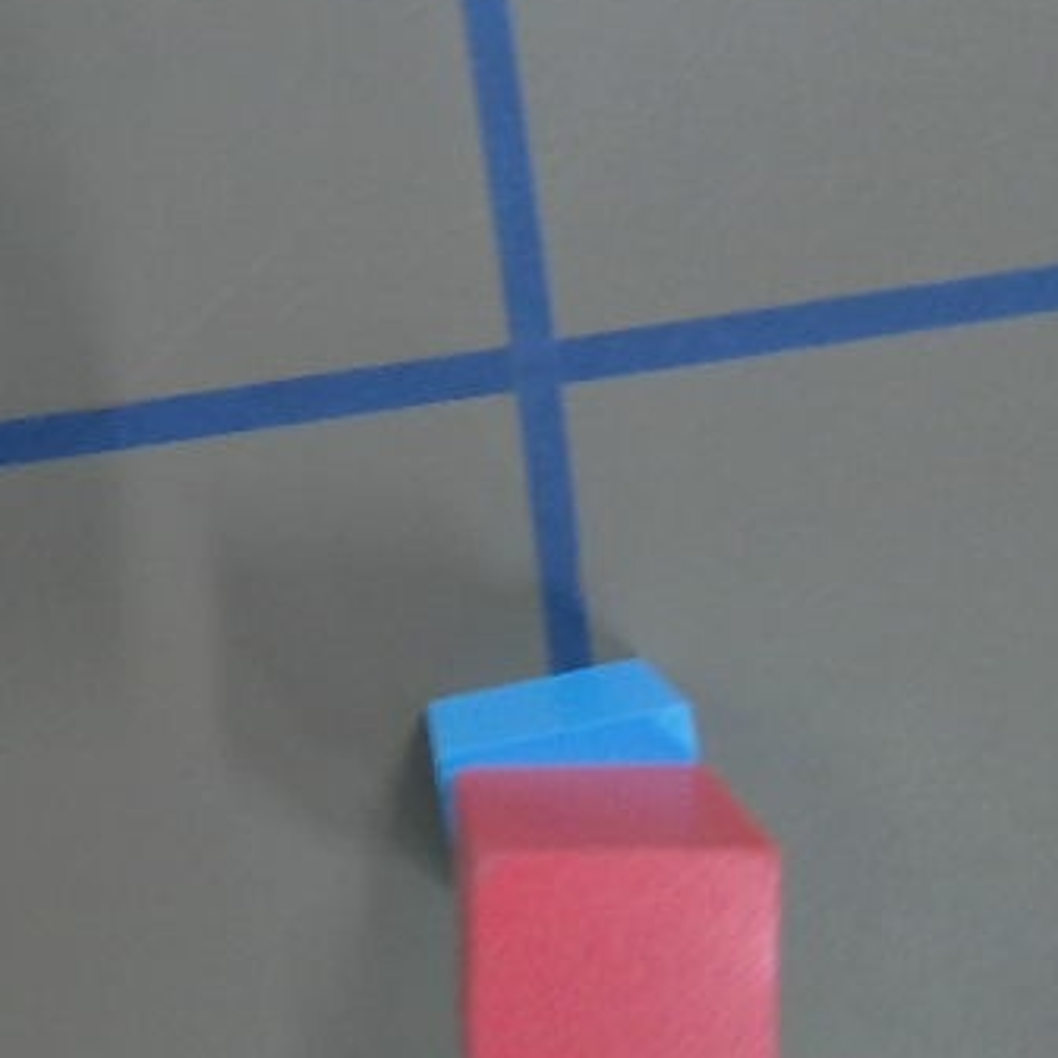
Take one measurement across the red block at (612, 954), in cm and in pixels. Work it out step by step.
Actual size ~ 5.2 cm
Endpoints: (464, 954), (779, 954)
Apparent size = 779 - 464 = 315 px
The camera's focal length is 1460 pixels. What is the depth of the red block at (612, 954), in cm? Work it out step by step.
Depth = focal length * actual size / apparent size = 1460 * 5.2 / 315 = 24.1 cm
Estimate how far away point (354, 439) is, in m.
0.323
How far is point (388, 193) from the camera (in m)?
0.316
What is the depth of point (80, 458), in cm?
32.2
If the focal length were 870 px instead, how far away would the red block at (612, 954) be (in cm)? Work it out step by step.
Depth = focal length * actual size / apparent size = 870 * 5.2 / 315 = 14.4 cm
